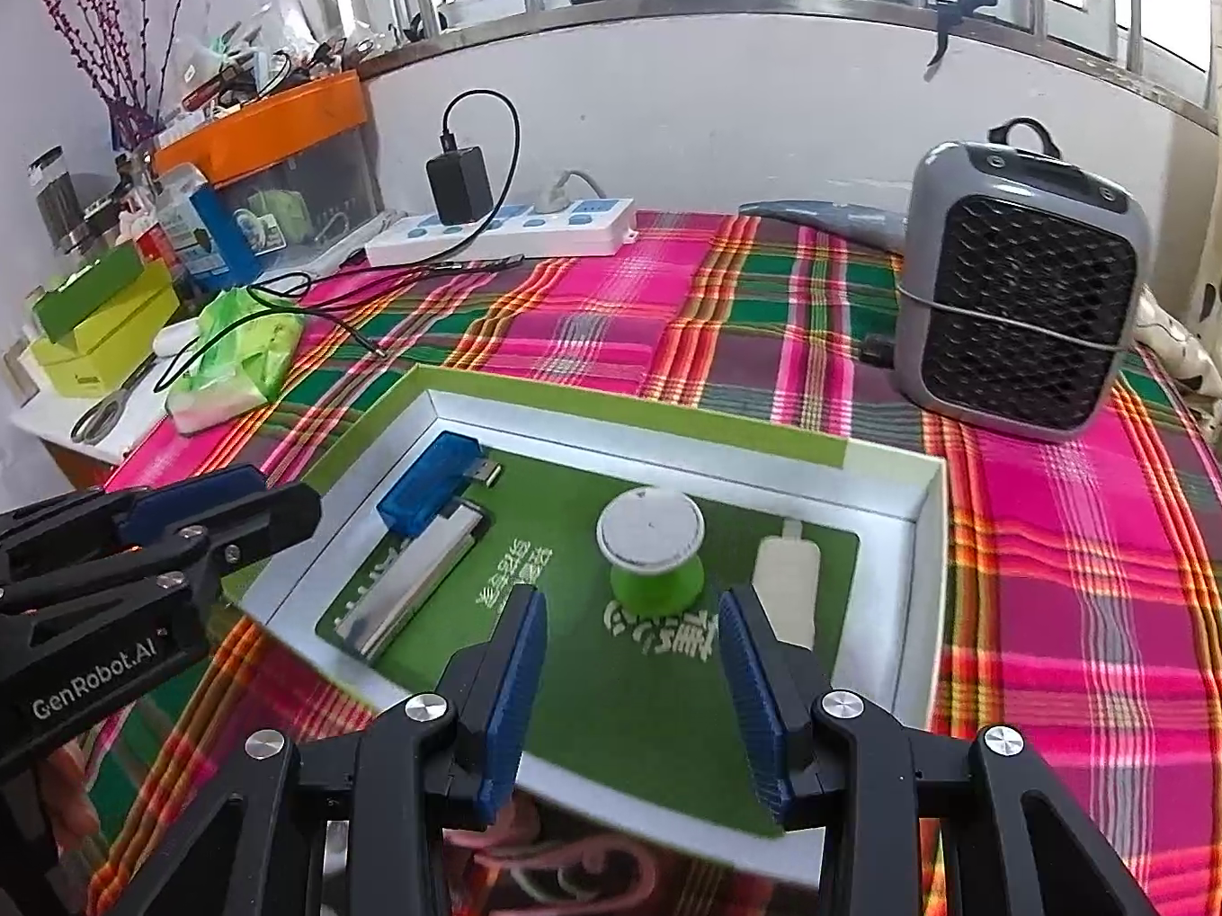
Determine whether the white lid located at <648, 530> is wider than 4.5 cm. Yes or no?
no
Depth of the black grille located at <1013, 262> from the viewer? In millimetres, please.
roughly 173 mm
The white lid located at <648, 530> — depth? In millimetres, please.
roughly 173 mm
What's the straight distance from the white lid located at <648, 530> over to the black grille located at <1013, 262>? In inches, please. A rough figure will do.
roughly 7 in
